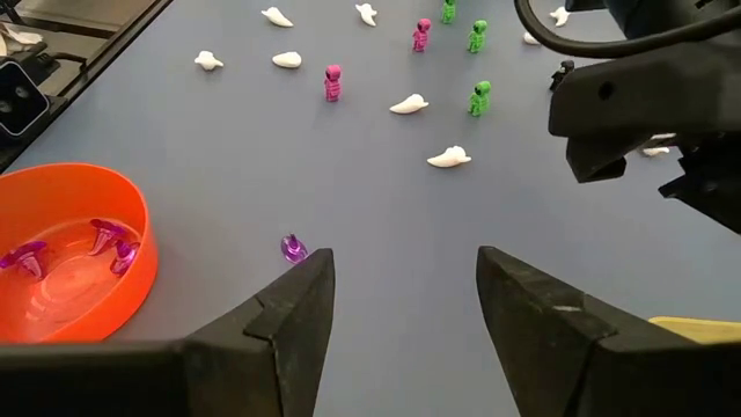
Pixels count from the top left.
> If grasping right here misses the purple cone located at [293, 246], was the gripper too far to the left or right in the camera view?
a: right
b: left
a
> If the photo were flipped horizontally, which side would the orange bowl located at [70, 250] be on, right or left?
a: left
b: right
b
